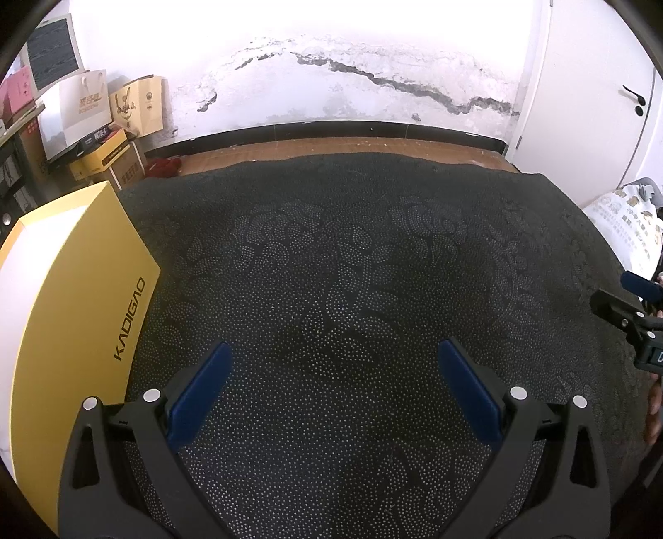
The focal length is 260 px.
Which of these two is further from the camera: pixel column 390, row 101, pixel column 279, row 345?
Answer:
pixel column 390, row 101
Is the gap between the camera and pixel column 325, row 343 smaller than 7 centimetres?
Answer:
no
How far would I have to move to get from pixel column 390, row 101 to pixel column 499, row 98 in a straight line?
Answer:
around 81.4 centimetres
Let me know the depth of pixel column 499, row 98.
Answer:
around 113.9 centimetres
